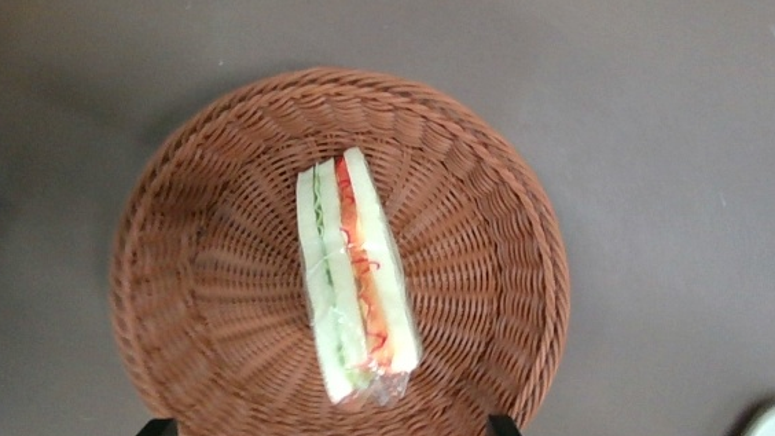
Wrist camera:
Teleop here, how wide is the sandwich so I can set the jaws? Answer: about 5.4cm
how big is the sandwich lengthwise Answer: about 15.0cm
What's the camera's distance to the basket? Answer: about 37.8cm
